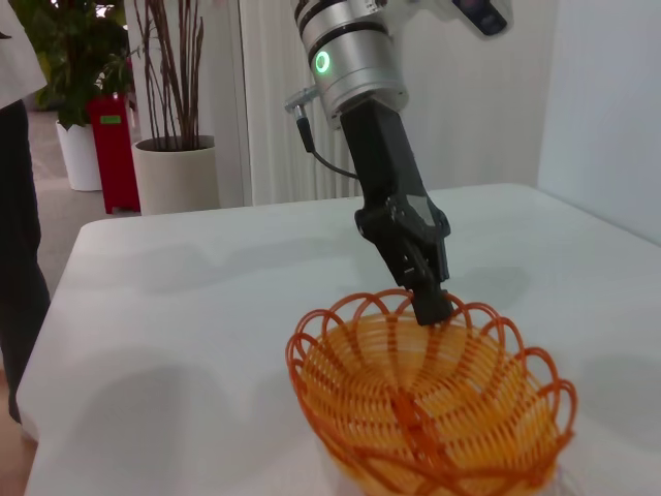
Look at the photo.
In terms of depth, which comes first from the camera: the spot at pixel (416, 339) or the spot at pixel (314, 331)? The spot at pixel (416, 339) is in front.
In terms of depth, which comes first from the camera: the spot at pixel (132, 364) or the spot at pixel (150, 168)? The spot at pixel (132, 364) is in front.
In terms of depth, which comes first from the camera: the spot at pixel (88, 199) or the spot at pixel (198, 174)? The spot at pixel (198, 174) is in front.
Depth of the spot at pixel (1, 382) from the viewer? The camera is 168 cm from the spot at pixel (1, 382).
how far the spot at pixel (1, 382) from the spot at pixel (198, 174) It's about 92 cm.
